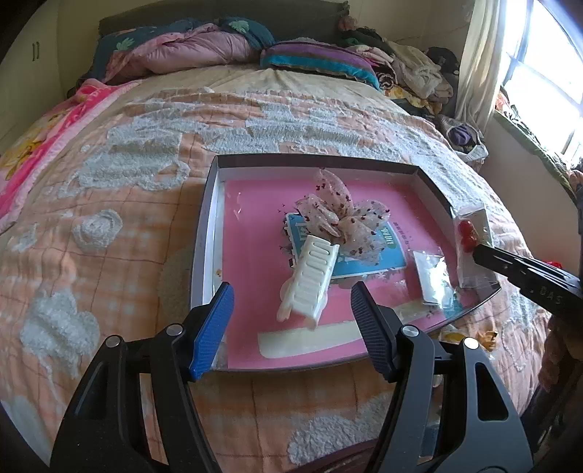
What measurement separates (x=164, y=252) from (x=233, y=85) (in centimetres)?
63.7

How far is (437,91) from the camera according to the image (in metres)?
1.17

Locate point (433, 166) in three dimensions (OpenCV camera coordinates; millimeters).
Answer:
(321, -148, 415)

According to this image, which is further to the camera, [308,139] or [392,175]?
[308,139]

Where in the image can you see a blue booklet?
(383, 255)

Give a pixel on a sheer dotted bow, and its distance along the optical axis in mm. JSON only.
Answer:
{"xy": [339, 218], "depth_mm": 215}

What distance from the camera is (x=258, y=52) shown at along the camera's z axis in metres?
0.88

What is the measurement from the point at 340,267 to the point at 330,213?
0.05 m

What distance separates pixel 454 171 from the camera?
41.7 centimetres

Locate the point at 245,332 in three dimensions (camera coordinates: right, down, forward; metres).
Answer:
(-0.035, 0.078, 0.159)

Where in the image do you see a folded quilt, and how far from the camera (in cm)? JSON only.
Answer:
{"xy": [219, 47], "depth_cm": 78.7}

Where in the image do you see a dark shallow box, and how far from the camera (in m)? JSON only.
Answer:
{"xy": [313, 160], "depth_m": 0.277}

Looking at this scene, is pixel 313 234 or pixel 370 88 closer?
pixel 313 234

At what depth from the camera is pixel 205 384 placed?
126 mm

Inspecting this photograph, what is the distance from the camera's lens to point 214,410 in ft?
0.38

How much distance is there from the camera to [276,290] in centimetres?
18.6

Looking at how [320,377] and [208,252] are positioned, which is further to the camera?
[208,252]

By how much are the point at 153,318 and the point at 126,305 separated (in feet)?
0.10

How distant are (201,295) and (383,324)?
0.403 ft

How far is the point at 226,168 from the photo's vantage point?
0.26 meters

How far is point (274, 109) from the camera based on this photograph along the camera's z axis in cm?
45.1

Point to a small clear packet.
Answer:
(434, 277)
